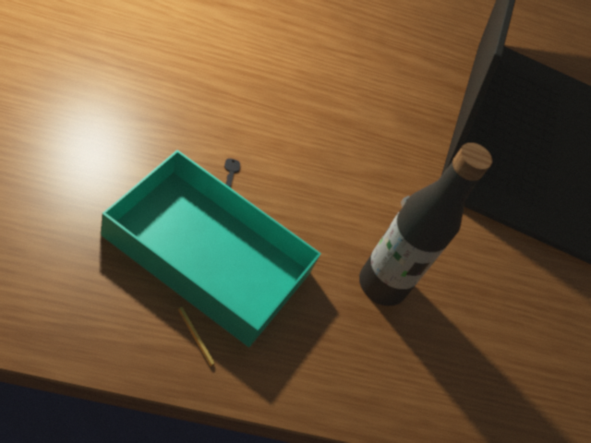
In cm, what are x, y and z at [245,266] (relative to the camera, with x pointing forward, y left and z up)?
(77.8, 5.5, -4.9)

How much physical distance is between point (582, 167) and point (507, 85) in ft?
0.549

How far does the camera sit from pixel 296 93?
959mm

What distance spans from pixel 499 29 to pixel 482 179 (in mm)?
214

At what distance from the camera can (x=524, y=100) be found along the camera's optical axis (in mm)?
1063

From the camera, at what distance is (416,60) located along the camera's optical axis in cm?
106.9

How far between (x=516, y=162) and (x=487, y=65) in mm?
227

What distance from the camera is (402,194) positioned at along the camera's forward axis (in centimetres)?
90.5

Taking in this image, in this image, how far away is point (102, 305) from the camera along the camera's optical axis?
0.710m

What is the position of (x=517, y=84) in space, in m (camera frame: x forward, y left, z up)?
(1.081, -0.338, 0.208)

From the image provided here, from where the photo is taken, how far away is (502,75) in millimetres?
1084

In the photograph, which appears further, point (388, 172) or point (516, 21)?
point (516, 21)

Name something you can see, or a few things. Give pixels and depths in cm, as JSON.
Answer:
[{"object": "tray", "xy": [210, 245], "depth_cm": 78.0}, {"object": "laptop", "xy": [528, 142], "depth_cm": 101.1}, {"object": "bottle", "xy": [422, 230], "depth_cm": 69.0}, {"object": "key", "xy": [231, 169], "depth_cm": 85.0}]

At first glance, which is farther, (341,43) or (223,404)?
(341,43)

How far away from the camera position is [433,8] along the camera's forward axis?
115.8 cm

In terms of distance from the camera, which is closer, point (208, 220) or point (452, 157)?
point (208, 220)

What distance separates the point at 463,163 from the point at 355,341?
23.9 centimetres

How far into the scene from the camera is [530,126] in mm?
1032
